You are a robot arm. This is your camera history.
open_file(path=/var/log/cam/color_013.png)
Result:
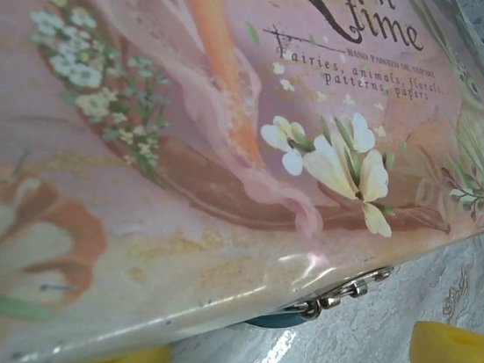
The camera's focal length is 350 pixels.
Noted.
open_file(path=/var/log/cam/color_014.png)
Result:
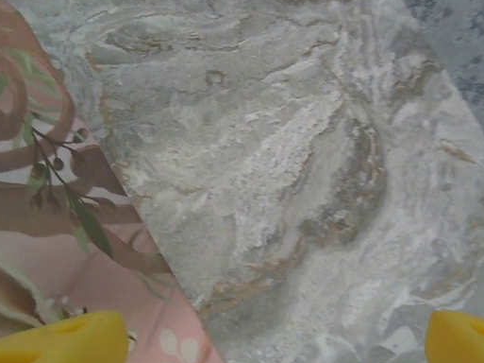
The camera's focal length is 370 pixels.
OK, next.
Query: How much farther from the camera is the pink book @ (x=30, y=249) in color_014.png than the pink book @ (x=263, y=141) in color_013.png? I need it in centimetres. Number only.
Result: 4.7
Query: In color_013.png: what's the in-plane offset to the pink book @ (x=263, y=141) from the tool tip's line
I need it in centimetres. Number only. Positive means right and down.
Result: [-0.5, -5.6]
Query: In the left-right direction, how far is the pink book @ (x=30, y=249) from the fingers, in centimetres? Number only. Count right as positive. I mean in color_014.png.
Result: -7.5
